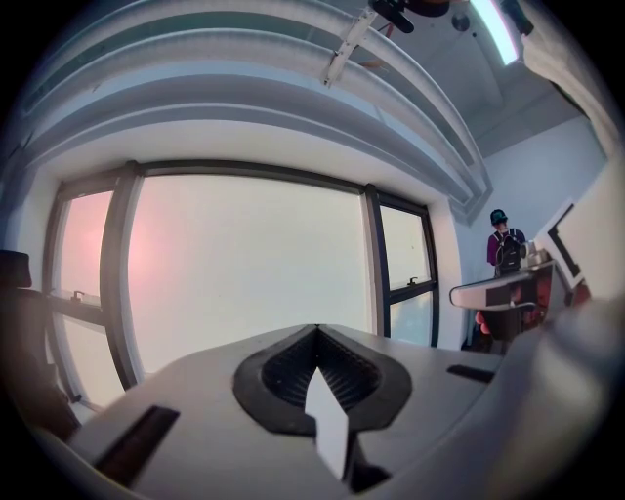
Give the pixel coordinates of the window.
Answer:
(248, 273)

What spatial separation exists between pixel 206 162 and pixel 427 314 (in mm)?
2350

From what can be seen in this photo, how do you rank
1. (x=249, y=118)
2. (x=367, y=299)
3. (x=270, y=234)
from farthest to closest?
(x=367, y=299) > (x=270, y=234) > (x=249, y=118)

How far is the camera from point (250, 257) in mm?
786

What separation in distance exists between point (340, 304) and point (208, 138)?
48.72 inches

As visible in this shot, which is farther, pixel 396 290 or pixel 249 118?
pixel 396 290

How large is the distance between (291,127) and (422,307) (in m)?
1.867

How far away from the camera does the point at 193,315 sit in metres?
0.615

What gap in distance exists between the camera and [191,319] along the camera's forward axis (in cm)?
60.7

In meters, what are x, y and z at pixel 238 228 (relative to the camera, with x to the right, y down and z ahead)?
(-0.435, -0.128, 0.785)

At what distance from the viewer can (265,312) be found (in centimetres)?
76.5

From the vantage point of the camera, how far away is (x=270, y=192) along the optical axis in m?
0.892

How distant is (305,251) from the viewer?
91.5 cm

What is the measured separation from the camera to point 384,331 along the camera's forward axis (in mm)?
922

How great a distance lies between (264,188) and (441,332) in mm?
2222

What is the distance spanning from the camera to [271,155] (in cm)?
76.3

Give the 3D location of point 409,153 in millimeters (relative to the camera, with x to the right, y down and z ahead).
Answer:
(813, -830, 1007)
